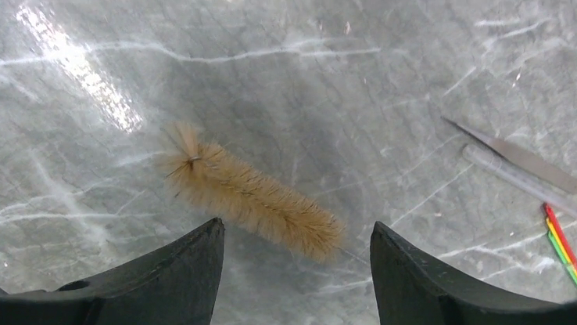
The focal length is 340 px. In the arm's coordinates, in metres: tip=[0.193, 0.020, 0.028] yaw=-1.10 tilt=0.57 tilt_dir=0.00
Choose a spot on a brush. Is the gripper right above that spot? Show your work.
Brush: at (223, 185)
Spot straight below the gripper: (286, 204)
Gap right in the picture ≈ -0.029 m
Gap up in the picture ≈ 0.013 m
Picture right, in the arm's axes = (cos(yaw), sin(yaw)) = (cos(-1.10), sin(-1.10)) = (0.454, -0.891)
Picture up, in the arm's axes = (-sin(yaw), cos(yaw)) = (0.891, 0.454)
Move = gap right * picture right + gap up * picture up = -0.029 * (0.454, -0.891) + 0.013 * (0.891, 0.454) = (-0.002, 0.032) m
Target = tip + move = (0.193, 0.020) + (-0.002, 0.032) = (0.191, 0.052) m
Length of the move = sqrt((-0.002)^2 + 0.032^2) = 0.032 m
Lined up (within 0.02 m)? 0.032 >= 0.02, so no
